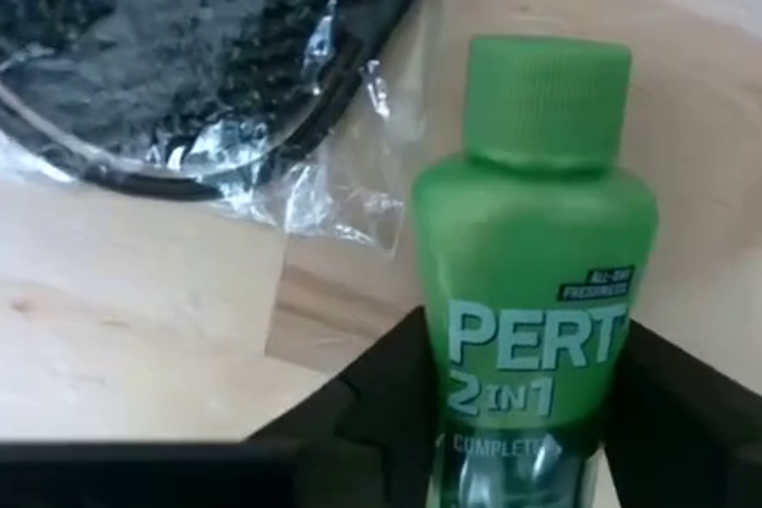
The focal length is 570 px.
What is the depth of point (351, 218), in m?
0.101
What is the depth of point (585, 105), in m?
0.073
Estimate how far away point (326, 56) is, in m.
0.088
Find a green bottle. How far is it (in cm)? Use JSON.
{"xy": [535, 265], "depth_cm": 7.4}
